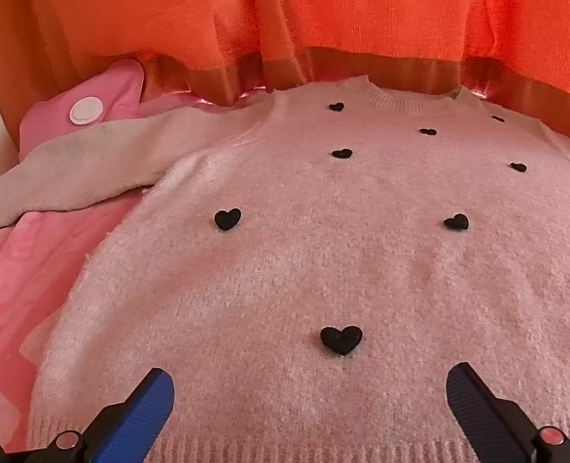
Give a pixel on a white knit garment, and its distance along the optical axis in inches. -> Not visible
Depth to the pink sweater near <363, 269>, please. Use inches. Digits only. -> 6.5
